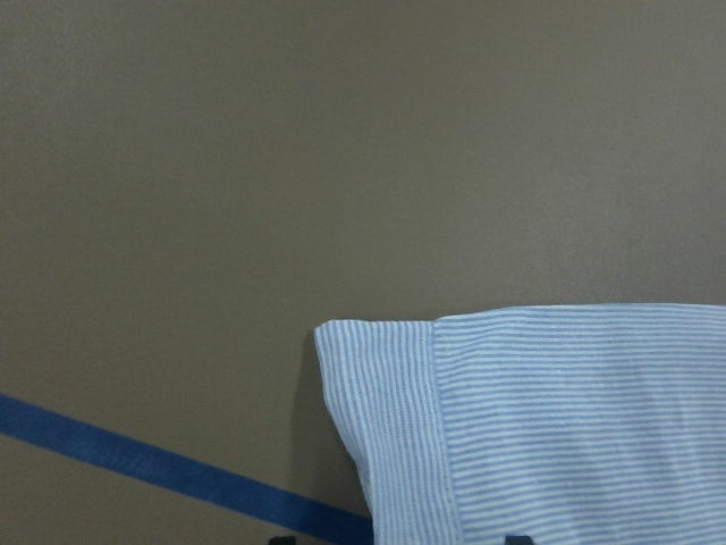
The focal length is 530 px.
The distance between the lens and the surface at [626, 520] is 7.3 in.
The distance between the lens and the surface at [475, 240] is 8.2 in.
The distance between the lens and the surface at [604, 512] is 7.3 in.
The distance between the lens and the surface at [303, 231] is 7.5 in.
